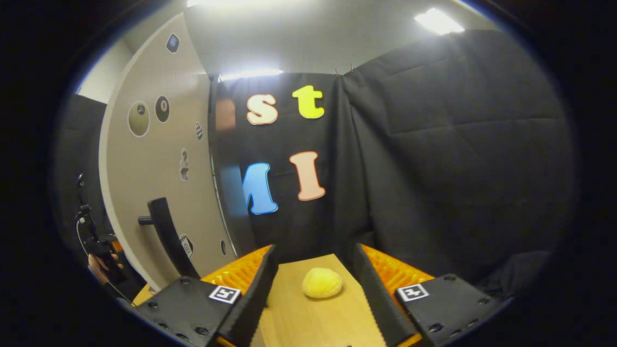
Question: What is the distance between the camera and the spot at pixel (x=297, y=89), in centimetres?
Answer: Approximately 27cm.

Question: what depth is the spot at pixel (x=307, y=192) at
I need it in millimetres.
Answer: Approximately 258mm.

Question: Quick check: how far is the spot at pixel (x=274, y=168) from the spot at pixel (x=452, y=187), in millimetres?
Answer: Approximately 237mm.

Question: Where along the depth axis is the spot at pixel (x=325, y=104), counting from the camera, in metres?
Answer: Approximately 0.27m.

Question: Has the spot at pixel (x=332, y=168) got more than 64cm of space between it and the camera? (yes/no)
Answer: No.

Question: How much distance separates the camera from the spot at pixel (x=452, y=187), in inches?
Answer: Approximately 6in.

